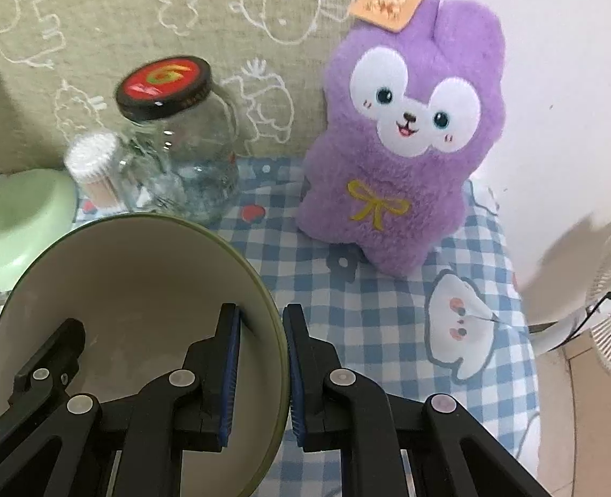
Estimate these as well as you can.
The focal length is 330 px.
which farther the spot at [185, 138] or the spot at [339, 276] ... the spot at [339, 276]
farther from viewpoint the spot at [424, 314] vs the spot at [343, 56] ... the spot at [424, 314]
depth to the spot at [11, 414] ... 6.2 cm
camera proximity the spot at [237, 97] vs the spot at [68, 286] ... the spot at [68, 286]
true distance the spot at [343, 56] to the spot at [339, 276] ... 17.0 cm
